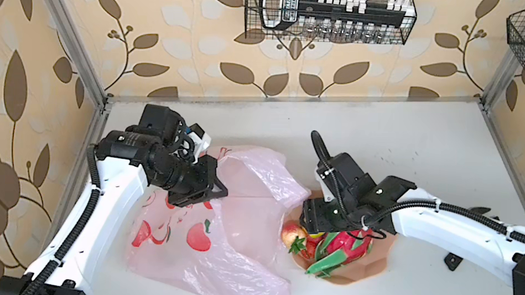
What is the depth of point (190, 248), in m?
0.750
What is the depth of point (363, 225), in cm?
62.2
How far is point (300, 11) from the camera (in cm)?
86.7
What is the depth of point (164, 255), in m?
0.828
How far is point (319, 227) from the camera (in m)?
0.765
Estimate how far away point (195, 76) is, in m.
1.197
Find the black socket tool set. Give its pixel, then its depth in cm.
(332, 13), 85.7 cm
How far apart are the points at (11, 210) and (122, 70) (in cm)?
49.6
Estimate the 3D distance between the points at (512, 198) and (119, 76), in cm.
112.6
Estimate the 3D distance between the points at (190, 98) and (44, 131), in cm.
41.6
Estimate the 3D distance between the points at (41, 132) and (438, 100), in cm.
110.7
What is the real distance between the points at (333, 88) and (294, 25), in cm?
38.4
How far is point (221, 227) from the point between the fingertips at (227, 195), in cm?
7.1
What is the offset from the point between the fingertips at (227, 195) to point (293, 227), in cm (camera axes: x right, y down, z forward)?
13.1, 7.6, 6.4
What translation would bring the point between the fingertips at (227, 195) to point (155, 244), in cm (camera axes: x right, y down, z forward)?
-15.0, 10.4, 3.5
